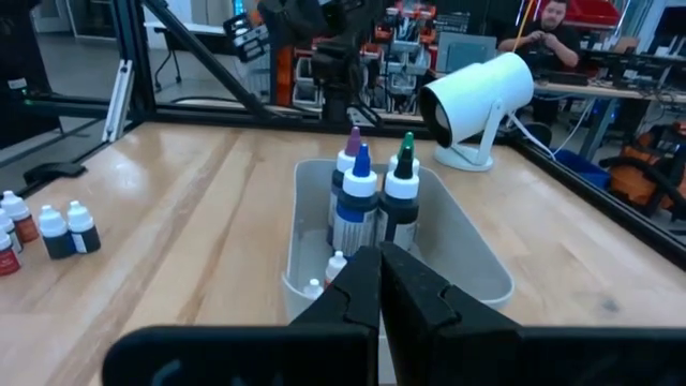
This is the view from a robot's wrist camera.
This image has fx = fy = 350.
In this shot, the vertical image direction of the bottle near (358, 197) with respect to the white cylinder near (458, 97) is down.
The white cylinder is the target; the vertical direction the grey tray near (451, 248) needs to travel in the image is up.
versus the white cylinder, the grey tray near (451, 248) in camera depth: closer
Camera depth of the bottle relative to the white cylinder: closer.
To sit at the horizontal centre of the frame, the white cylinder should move left.
